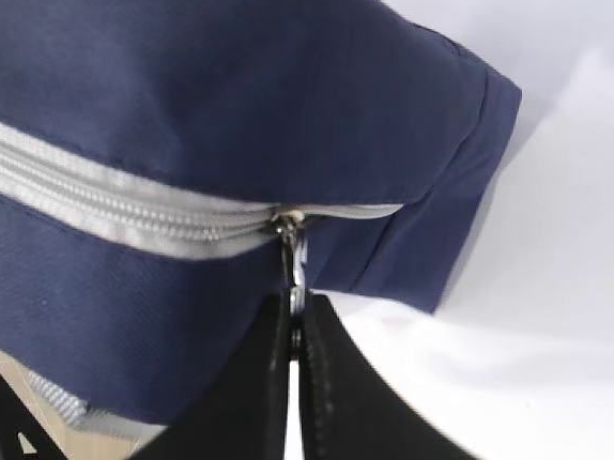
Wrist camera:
Tell me how far into the scene the surface at 562,54 sits, measured from the camera.
a) 284 mm b) 487 mm
a

Distance, the surface at 463,424 to the surface at 594,109?
a) 103 mm b) 176 mm
b

For this image, determine the depth of the surface at 463,424.
a) 281 mm b) 499 mm
a

For this image, determine the depth of the surface at 486,27.
a) 459 mm b) 310 mm
b

